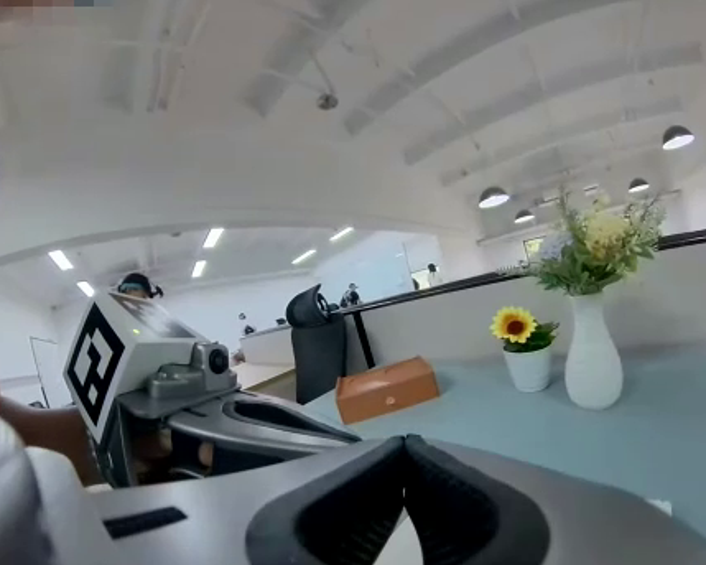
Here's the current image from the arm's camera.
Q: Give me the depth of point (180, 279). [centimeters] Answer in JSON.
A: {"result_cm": 446}
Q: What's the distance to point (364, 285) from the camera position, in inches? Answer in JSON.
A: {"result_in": 211}
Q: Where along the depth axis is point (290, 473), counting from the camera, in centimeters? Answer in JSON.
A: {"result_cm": 7}
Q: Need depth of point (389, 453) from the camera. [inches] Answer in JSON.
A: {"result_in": 3}
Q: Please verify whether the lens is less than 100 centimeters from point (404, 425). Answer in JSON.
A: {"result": true}
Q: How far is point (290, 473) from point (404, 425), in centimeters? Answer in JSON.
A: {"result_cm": 46}
